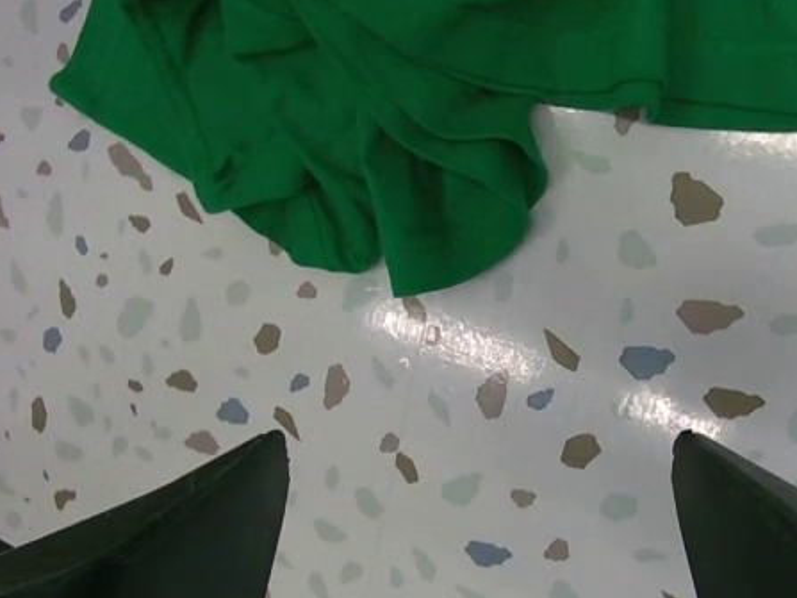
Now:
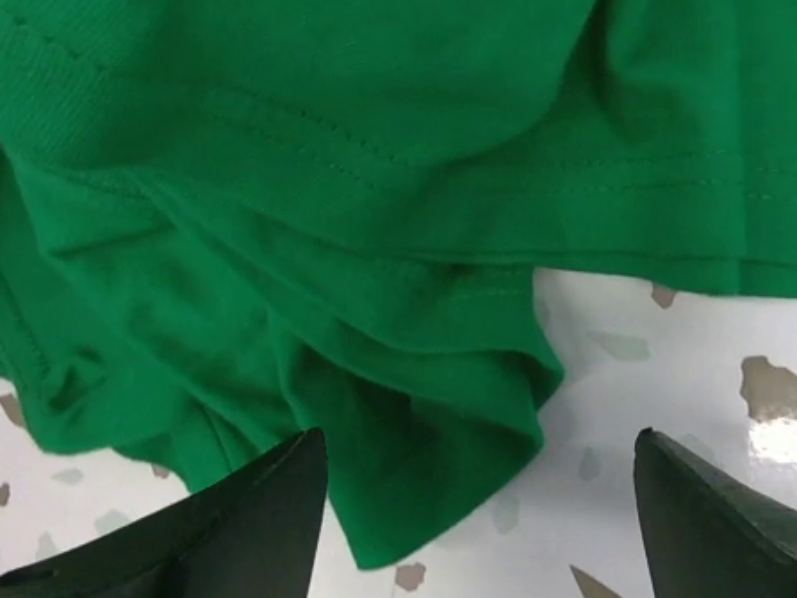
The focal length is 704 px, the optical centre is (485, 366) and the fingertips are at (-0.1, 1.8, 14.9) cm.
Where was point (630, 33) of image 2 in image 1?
out of view
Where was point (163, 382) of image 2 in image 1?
[287, 152]
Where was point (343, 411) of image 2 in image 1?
[397, 182]
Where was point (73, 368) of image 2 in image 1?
[231, 155]
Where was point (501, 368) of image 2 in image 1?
[505, 166]
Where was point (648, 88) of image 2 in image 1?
out of view
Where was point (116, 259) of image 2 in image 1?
[270, 64]
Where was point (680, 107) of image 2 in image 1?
out of view
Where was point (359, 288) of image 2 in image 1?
[414, 89]
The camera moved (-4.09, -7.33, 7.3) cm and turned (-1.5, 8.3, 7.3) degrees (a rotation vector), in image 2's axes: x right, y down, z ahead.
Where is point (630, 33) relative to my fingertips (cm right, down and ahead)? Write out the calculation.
Same point in image 1: out of view, so can't triangulate
Depth by eye ≈ 13.6 cm
Right of the camera = (x − centre x) × depth / focal length = (630 − 485) × 13.6 / 704 = 2.8 cm
Down from the camera = (y − centre y) × depth / focal length = (33 − 366) × 13.6 / 704 = -6.4 cm
From the fingertips = (right, down, depth) − fingertips = (2.8, -6.4, 13.6) − (-0.1, 1.8, 14.9) = (2.9, -8.2, -1.3) cm
Would closing now pinch that exact spot? no
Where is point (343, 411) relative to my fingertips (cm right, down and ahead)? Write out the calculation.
Same point in image 1: (397, 182)
Lens distortion: small
With the camera's turn undone = (397, 182) rotated by (1.5, -8.3, -7.3) degrees = (265, 176)
Disparity in y = 176 − 411 = -235 px
Pixels from centre = 176 − 366 = -190 px
Depth = (focal length × move down − pixels from centre × move ahead) / disparity = (704 × (-7.33) − (-190) × 7.3) / (-235) = (-5160.32 − (-1387)) / (-235) = -3773.32 / (-235) = 16.1 cm
Right of the camera = (x − centre x) × depth / focal length = (343 − 485) × 16.1 / 704 = -3.2 cm
Down from the camera = (y − centre y) × depth / focal length = (411 − 366) × 16.1 / 704 = 1.0 cm
From the fingertips = (right, down, depth) − fingertips = (-3.2, 1.0, 16.1) − (-0.1, 1.8, 14.9) = (-3.1, -0.8, 1.2) cm
Would closing now pinch that exact spot? maybe
